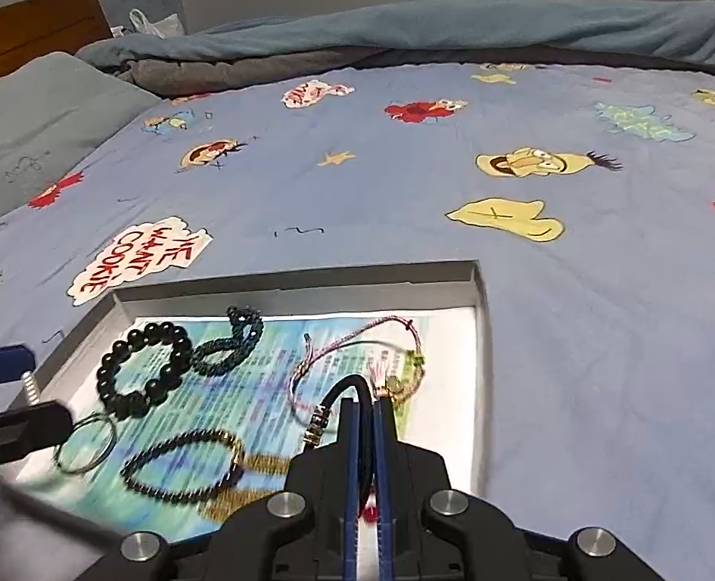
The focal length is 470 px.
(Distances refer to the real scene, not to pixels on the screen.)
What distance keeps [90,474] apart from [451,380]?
220 millimetres

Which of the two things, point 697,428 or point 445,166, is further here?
point 445,166

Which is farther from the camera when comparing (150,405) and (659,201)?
(659,201)

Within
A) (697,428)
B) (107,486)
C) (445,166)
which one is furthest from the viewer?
(445,166)

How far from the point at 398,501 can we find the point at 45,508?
8.44 inches

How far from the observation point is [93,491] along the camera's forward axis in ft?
0.72

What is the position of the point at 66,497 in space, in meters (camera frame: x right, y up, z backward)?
(-0.173, -0.121, -0.216)

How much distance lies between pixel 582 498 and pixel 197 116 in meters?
0.96

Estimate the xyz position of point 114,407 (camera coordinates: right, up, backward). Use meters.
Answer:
(-0.159, -0.075, -0.268)

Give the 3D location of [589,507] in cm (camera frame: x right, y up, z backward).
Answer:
(9.9, -9.2, -16.6)

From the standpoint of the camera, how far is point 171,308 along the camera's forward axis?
0.34m

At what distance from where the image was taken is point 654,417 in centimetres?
19.2

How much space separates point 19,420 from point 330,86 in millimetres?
923

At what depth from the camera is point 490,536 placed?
6.8cm

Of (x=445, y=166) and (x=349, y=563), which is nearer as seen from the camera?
(x=349, y=563)

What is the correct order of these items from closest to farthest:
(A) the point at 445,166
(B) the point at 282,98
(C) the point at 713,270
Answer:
(C) the point at 713,270, (A) the point at 445,166, (B) the point at 282,98

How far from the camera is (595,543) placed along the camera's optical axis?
64 millimetres

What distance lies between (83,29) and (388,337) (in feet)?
5.94

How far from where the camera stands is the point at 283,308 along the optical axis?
31.9cm

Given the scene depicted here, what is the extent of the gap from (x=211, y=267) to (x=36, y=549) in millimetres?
275

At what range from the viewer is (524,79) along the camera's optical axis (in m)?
0.79

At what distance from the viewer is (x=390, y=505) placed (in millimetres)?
81

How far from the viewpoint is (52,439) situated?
146 millimetres
